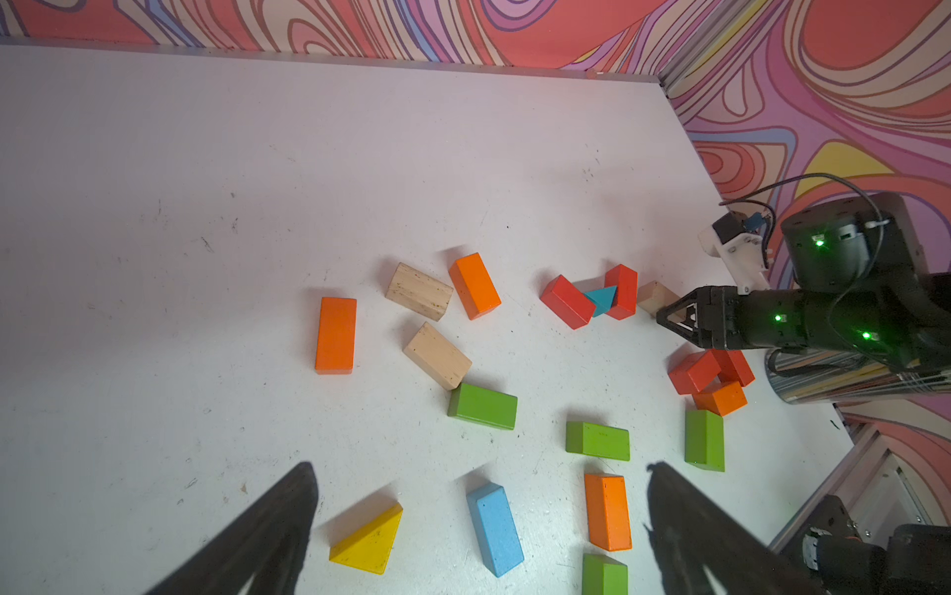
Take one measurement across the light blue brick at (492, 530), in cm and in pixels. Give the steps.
True size ~ 3.4 cm
Edges: (476, 535), (514, 524)
Size in pixels = sqrt((514 - 476)**2 + (535 - 524)**2) = 40 px
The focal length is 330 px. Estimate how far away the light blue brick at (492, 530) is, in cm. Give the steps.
Depth = focal length * true size / size in pixels = 330 * 3.4 / 40 = 28.1 cm
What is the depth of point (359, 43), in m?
0.437
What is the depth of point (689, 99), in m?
0.715
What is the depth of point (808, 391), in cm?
47.7
